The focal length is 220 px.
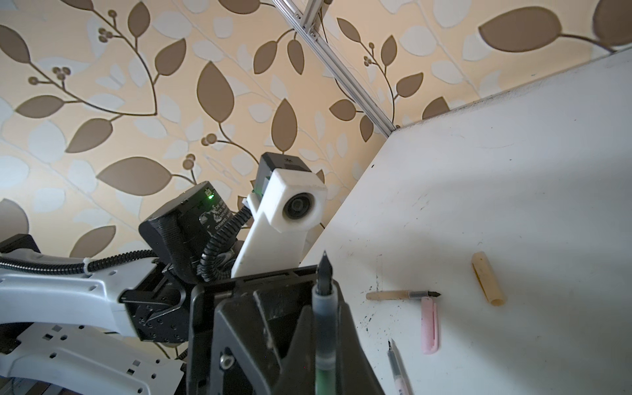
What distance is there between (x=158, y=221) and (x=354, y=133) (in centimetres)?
69.2

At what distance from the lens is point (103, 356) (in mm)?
301

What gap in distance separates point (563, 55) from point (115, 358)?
813mm

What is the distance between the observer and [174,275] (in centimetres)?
19.9

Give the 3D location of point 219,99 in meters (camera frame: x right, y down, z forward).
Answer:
(-0.301, -0.247, 0.634)

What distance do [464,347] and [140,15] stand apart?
2.964 feet

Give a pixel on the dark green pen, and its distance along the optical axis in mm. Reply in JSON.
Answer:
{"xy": [324, 318], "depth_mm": 83}

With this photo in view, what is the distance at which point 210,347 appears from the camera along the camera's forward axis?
134 millimetres

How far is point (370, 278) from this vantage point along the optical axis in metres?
0.392

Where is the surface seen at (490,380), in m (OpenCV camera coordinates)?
(0.148, 0.158, 0.197)

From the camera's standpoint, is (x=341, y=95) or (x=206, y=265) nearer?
(x=206, y=265)

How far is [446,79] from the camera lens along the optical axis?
1.750ft

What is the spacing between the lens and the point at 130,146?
56.6cm

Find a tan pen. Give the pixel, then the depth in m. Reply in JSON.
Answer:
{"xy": [400, 295], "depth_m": 0.316}

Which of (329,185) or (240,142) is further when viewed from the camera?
(329,185)

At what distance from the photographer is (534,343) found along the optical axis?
19.1cm

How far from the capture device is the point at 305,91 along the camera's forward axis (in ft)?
2.366

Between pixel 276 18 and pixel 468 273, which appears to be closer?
pixel 468 273

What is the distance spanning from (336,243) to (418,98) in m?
0.446
